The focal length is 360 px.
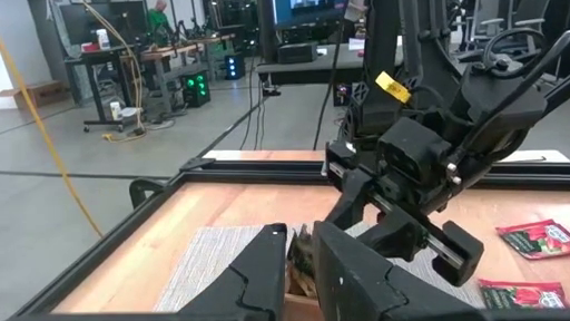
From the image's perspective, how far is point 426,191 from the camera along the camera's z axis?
340 mm

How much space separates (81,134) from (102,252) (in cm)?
470.0

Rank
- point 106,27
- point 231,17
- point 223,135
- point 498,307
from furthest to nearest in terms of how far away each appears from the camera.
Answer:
point 231,17
point 106,27
point 223,135
point 498,307

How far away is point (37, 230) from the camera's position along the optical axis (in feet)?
7.749

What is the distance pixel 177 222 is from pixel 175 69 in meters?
4.731

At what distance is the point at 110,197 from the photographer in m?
2.734

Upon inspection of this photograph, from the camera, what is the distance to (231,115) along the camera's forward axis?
15.426ft

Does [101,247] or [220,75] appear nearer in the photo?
[101,247]

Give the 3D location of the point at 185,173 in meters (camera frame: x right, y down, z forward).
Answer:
(-0.209, 0.027, 0.741)

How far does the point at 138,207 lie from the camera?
2.015ft

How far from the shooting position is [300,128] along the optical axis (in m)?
3.580

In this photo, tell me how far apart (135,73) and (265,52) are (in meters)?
4.015

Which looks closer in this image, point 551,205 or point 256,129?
point 551,205

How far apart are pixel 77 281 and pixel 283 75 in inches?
35.66

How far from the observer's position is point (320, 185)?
676 mm

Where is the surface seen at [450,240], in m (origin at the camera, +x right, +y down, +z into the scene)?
(0.135, 0.066, 0.304)

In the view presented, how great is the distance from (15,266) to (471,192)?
239.9 cm

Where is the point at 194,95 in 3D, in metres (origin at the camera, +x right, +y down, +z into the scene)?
(-1.307, -0.931, 5.111)

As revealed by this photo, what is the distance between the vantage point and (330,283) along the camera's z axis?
85 mm

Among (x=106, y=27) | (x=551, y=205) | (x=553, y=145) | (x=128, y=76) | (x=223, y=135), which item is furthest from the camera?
(x=128, y=76)

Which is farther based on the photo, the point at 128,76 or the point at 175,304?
the point at 128,76

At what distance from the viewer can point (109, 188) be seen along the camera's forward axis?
2.897 metres

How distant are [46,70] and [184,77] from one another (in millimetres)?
2518
